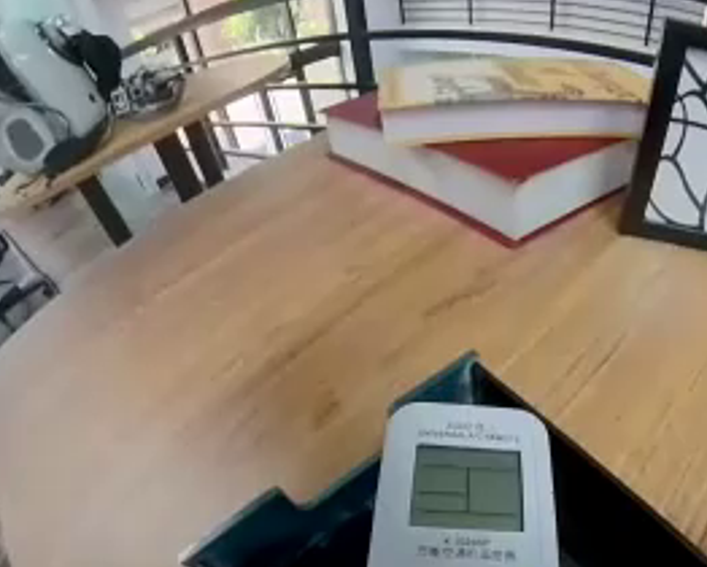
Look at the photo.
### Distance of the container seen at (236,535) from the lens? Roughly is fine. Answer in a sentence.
Relative to the camera, the container seen at (236,535) sits at a depth of 12 cm.

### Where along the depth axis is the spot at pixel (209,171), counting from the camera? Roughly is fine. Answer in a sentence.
The image puts the spot at pixel (209,171) at a depth of 143 cm.

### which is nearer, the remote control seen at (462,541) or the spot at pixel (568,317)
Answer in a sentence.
The remote control seen at (462,541) and the spot at pixel (568,317) differ in depth, and the closer of them is the remote control seen at (462,541).

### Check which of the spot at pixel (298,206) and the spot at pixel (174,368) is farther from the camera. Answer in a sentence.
Of the spot at pixel (298,206) and the spot at pixel (174,368), the one farther from the camera is the spot at pixel (298,206).

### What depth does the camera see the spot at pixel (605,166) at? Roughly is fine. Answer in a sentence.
The distance from the camera to the spot at pixel (605,166) is 29 cm.

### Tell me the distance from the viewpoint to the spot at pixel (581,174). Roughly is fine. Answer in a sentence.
The estimated depth of the spot at pixel (581,174) from the camera is 28 cm.

